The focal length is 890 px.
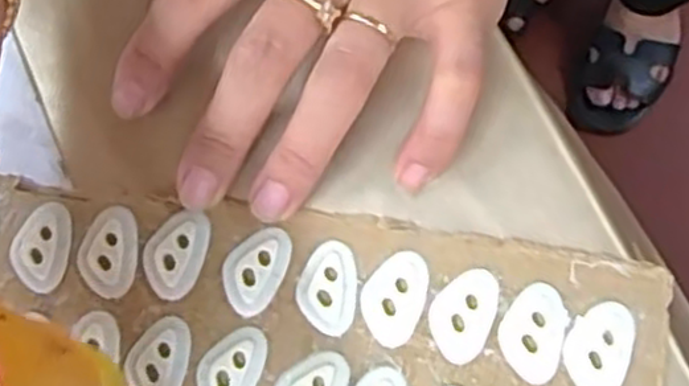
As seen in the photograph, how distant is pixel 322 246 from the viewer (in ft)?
0.850

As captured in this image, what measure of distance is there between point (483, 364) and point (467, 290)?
0.021m

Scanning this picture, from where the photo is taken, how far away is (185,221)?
263 mm

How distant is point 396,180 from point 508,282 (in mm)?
43

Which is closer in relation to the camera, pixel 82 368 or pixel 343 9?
pixel 82 368

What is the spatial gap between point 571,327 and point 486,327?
0.077ft

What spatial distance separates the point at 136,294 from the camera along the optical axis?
0.261 m

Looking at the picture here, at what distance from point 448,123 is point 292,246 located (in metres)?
0.058

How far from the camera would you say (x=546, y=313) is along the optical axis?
24.8 cm

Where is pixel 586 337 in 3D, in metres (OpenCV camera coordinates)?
(0.067, 0.040, 0.245)

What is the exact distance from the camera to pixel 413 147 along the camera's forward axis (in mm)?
252

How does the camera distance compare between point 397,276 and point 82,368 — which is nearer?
point 82,368

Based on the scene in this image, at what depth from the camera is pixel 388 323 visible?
251 millimetres

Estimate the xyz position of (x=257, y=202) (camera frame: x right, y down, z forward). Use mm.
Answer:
(-25, 3, 260)

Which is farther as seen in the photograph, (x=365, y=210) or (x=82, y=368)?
(x=365, y=210)

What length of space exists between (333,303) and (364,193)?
0.111 ft

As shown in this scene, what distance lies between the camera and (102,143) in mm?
273

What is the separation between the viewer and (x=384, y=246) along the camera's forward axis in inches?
10.15

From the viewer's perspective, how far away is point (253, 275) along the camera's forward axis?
258 millimetres

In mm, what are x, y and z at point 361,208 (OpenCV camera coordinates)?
(5, 4, 263)

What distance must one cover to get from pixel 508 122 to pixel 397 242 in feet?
0.162
